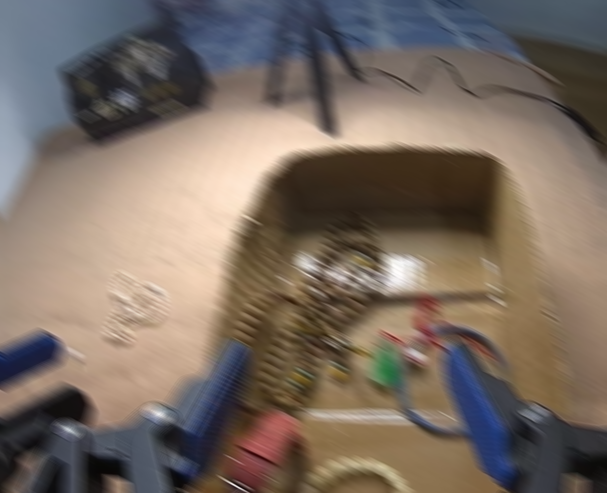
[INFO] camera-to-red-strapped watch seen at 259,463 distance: 131 mm
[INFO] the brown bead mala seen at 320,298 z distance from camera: 223 mm
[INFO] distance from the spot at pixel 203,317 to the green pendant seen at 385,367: 144 mm
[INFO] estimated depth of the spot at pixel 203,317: 257 mm
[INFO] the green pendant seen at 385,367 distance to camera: 197 mm
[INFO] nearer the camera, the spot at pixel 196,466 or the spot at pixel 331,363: the spot at pixel 196,466
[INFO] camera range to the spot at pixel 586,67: 966 mm
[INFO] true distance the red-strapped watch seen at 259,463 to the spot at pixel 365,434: 75 mm
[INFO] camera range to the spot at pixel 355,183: 256 mm
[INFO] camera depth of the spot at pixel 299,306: 225 mm
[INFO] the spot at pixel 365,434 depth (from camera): 178 mm
